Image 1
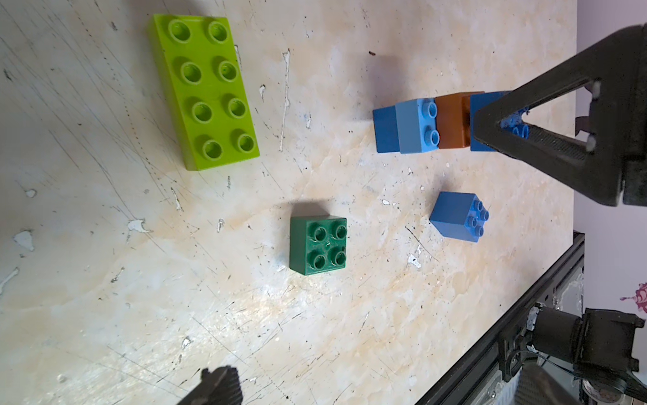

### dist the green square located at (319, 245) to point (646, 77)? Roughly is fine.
Approximately 17 cm.

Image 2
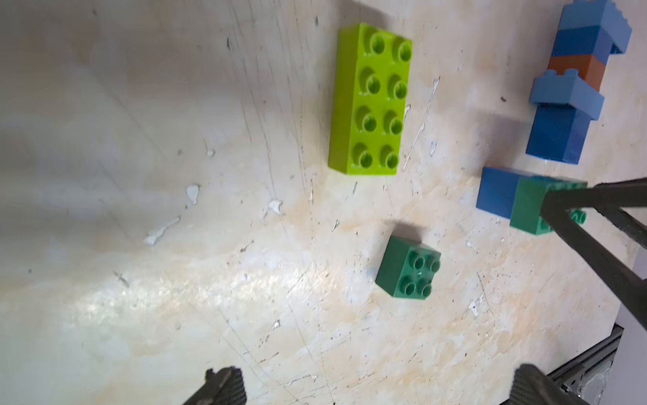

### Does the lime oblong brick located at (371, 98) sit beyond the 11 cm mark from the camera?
Yes.

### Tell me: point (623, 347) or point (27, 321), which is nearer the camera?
Point (27, 321).

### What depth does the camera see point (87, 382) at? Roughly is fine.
Approximately 14 cm.

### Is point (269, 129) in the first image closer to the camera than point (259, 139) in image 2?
No.

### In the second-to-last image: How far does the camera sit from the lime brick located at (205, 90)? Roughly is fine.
Approximately 16 cm.

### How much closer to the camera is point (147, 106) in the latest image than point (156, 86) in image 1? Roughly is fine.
4 cm.

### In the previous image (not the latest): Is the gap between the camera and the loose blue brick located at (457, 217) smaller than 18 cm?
No.

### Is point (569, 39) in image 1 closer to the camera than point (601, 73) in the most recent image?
No.

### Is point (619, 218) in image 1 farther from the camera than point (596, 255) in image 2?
Yes.

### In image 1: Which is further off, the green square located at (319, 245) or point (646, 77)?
The green square located at (319, 245).

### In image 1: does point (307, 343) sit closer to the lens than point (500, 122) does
No.

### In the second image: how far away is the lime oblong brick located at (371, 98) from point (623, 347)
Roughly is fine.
Approximately 82 cm.

